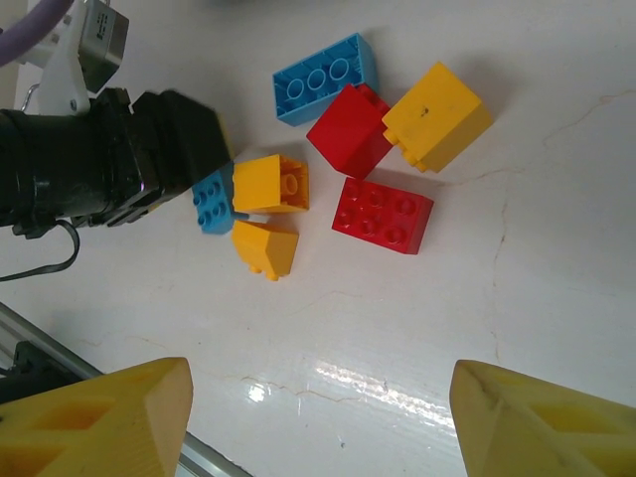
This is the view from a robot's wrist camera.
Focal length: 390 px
which nearer the blue lego at [326, 78] or the spot at [204, 403] - The blue lego at [326, 78].
the spot at [235, 46] camera distance - 31 cm.
the spot at [496, 397] z-depth - 7 cm.
closest between the spot at [564, 402] and the spot at [560, 106] - The spot at [564, 402].
d(the blue lego at [326, 78], the spot at [35, 70]) - 50 cm.
camera depth of the spot at [367, 68] - 22 cm.
camera range to the spot at [35, 70] - 52 cm.
3D distance between the spot at [367, 68] and the spot at [235, 46] - 14 cm.
